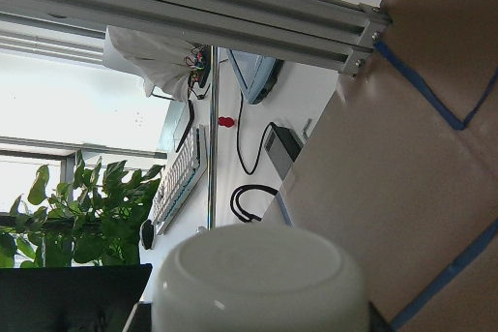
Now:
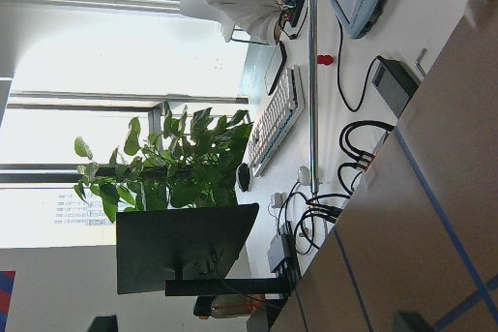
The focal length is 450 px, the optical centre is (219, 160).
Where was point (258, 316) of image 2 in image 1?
out of view
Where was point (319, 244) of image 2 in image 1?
hidden
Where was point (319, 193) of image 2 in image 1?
hidden
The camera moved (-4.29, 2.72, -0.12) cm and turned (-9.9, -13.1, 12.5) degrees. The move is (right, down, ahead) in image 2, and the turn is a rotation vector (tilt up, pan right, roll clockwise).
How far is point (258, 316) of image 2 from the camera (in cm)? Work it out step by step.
In image 1: out of view, so can't triangulate
Estimated depth ~ 125.6 cm
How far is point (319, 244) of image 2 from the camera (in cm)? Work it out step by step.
In image 1: hidden, so can't triangulate
Estimated depth ~ 98.9 cm
